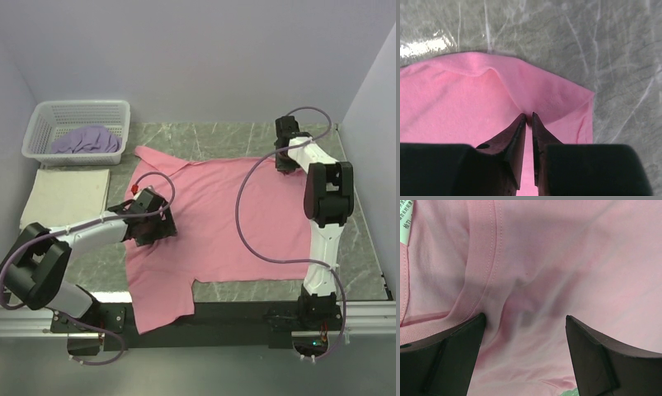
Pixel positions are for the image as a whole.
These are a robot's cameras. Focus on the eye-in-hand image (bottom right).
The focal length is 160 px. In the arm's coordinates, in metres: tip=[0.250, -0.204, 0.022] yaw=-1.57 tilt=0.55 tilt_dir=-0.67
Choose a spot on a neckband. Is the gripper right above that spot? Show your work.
Neckband: pixel (483, 253)
Where the gripper would land: (519, 310)
Error right in the image ≈ -0.028 m
Error up in the image ≈ 0.058 m
Image right, in the arm's axes = (cos(yaw), sin(yaw)) = (cos(-1.57), sin(-1.57)) = (0.001, -1.000)
Image up, in the arm's axes = (-sin(yaw), cos(yaw)) = (1.000, 0.001)
Move = error right × image right + error up × image up = -0.028 × (0.001, -1.000) + 0.058 × (1.000, 0.001) = (0.058, 0.028) m
New position = tip + move = (0.250, -0.204) + (0.058, 0.028) = (0.308, -0.176) m
Distance to move = √(0.058² + 0.028²) = 0.064 m
Lined up (within 0.02 m)? 0.064 ≥ 0.02, so no
